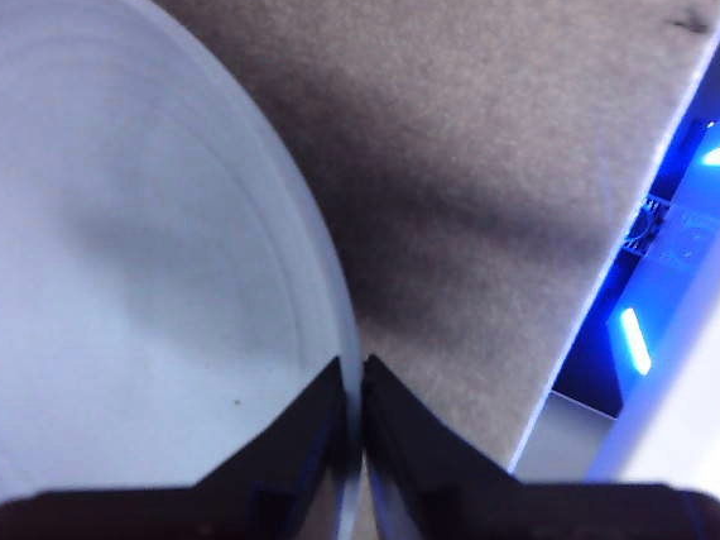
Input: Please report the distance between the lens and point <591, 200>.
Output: About 0.159 m.
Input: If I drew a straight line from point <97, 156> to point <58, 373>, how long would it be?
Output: About 0.079 m.
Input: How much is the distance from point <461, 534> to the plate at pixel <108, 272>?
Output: About 0.163 m.
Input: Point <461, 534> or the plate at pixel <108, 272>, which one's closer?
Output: Point <461, 534>.
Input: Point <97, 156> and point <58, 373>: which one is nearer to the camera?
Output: Point <97, 156>.
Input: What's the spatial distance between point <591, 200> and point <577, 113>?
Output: About 0.024 m.
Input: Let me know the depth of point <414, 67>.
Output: About 0.159 m.
